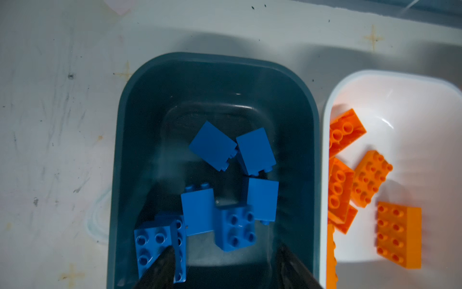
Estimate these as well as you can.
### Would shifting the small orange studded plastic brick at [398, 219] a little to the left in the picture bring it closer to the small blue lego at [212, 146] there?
yes

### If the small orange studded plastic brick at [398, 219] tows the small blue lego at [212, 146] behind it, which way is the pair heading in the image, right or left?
right

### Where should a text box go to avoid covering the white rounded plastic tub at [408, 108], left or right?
left

